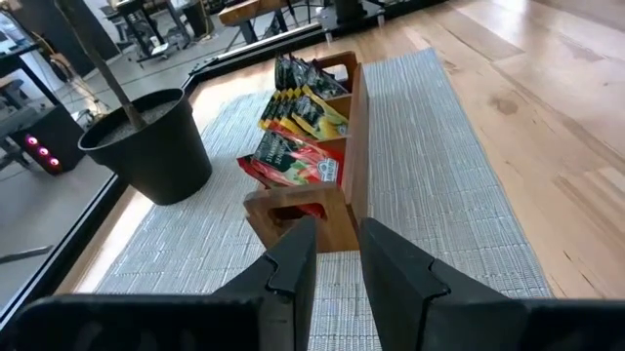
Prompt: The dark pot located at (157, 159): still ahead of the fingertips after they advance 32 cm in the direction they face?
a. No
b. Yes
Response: a

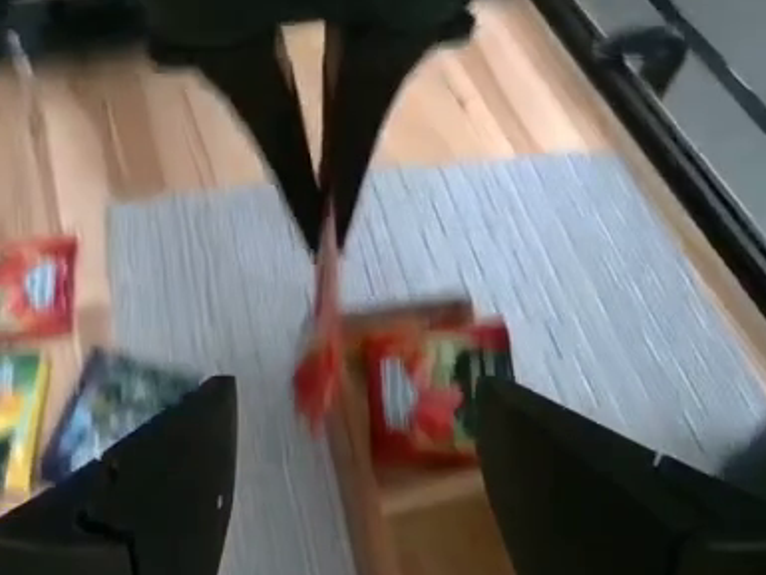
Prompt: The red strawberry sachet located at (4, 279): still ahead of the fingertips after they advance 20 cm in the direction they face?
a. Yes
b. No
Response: a

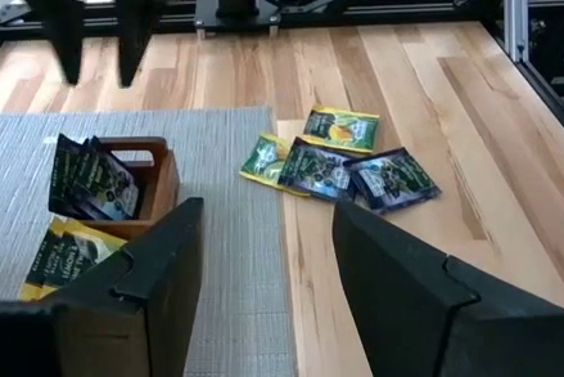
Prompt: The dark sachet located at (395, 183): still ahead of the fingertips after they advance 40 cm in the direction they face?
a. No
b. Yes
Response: a

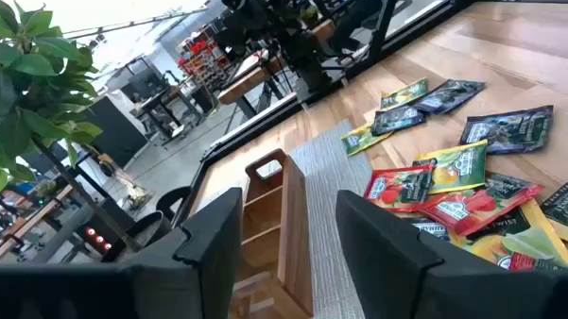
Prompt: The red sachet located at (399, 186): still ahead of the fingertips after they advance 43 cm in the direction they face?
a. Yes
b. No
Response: b

